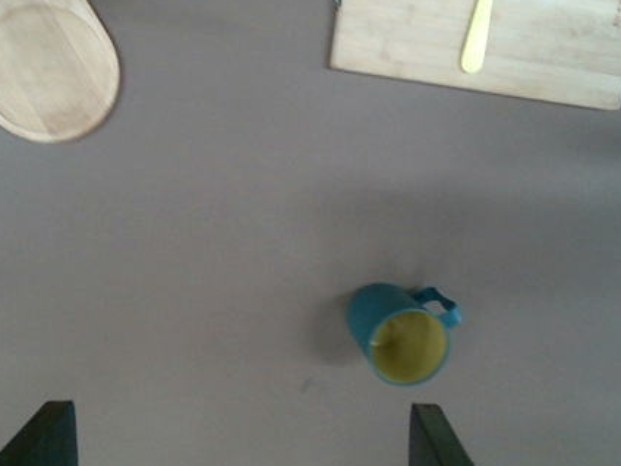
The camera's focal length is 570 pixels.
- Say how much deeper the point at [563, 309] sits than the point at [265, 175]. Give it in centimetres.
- 10.2 cm
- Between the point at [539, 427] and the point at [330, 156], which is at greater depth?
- the point at [539, 427]
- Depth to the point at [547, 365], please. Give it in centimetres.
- 71.1 cm
